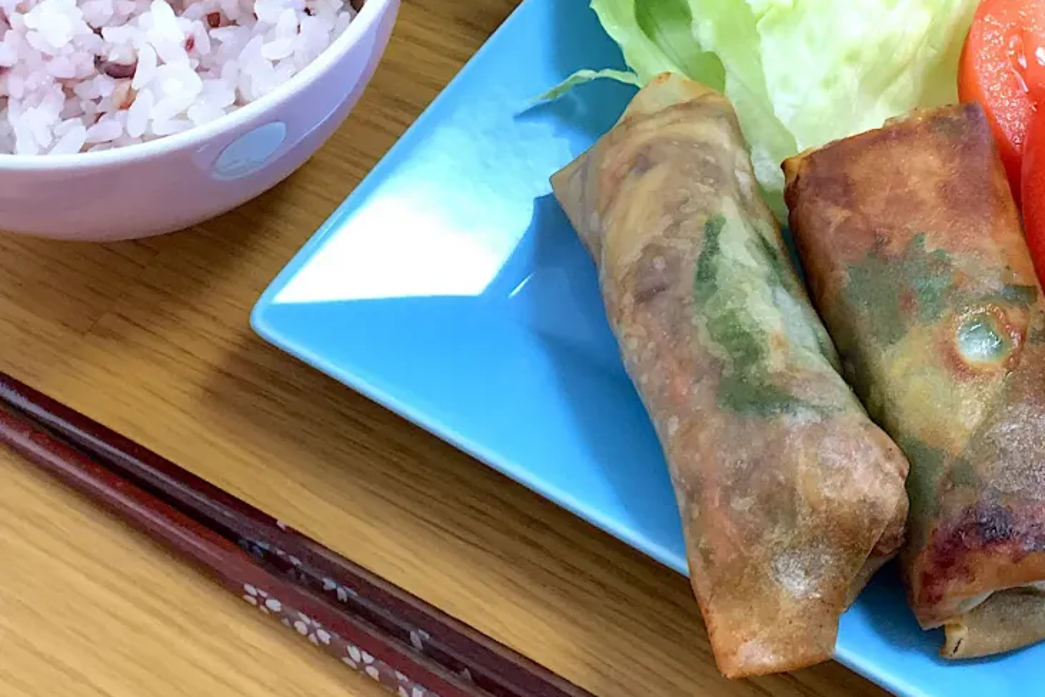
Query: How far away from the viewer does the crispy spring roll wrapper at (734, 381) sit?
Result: Approximately 39.2 cm.
